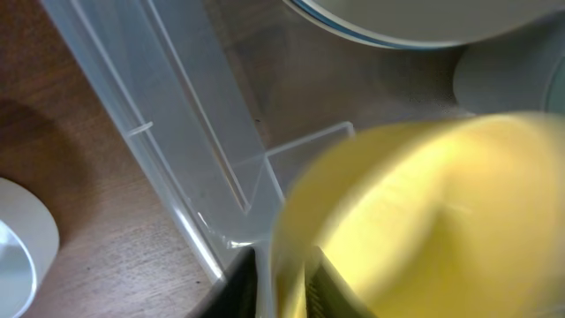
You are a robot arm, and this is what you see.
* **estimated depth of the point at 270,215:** 24.4 cm
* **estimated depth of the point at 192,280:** 26.3 cm
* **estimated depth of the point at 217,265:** 25.9 cm
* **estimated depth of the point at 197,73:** 20.1 cm
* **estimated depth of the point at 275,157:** 22.6 cm
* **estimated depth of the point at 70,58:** 19.2 cm
